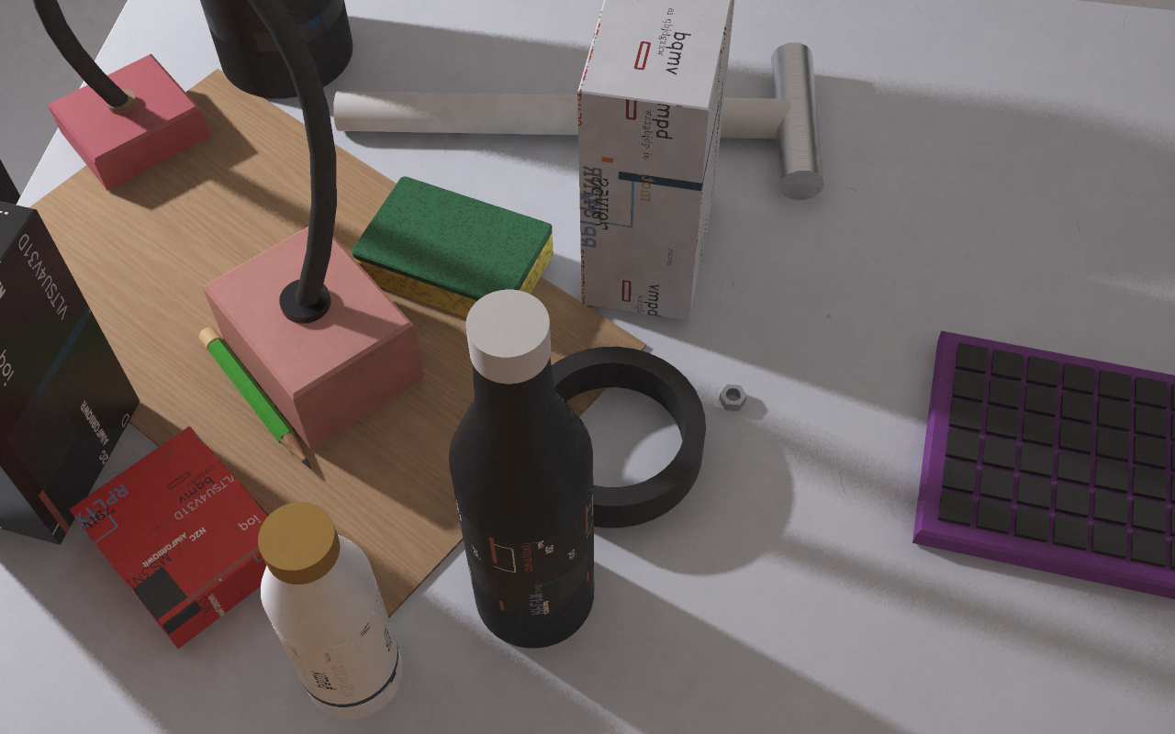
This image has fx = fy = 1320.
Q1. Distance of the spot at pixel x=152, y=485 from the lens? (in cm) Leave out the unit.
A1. 66.4

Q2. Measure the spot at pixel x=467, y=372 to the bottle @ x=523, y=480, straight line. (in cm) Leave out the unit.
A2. 22.2

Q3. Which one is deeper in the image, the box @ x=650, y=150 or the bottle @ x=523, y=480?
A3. box

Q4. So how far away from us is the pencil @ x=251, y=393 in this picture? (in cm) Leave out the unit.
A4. 71.8

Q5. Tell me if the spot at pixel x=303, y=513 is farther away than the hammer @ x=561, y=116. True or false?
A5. False.

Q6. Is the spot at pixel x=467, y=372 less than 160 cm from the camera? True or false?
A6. True.

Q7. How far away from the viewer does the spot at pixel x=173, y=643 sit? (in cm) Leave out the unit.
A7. 64.2

